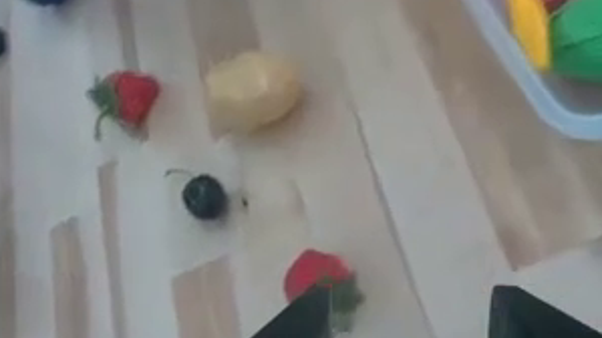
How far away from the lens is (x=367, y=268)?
0.318 metres

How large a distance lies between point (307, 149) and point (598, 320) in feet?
0.574

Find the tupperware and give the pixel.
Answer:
(600,113)

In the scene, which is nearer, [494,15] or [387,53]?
[494,15]

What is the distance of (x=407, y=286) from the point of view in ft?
0.995

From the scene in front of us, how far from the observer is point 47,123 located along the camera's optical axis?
486 mm

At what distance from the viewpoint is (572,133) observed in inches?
9.52

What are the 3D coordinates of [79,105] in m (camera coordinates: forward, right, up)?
(0.477, -0.155, 0.044)

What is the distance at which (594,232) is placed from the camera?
10.69 inches

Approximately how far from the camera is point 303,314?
92 millimetres

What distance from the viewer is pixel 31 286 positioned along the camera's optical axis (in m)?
0.428

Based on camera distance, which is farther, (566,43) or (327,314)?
(566,43)

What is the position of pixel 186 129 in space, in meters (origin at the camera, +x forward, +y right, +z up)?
(0.415, -0.070, 0.024)

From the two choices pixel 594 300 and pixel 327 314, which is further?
pixel 594 300

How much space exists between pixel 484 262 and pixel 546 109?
7.8 cm

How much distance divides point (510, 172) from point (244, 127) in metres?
0.149

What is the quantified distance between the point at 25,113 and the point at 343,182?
0.281m

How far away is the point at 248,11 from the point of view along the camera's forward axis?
0.431 metres
